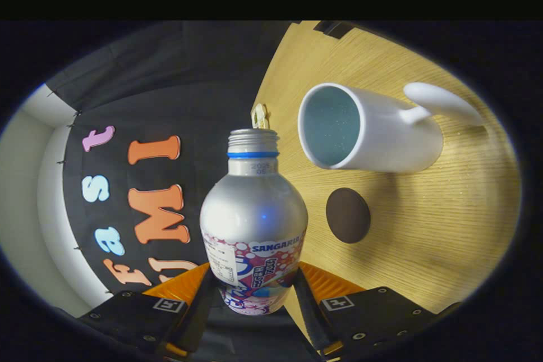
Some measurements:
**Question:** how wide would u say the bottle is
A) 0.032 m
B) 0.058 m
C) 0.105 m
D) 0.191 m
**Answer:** B

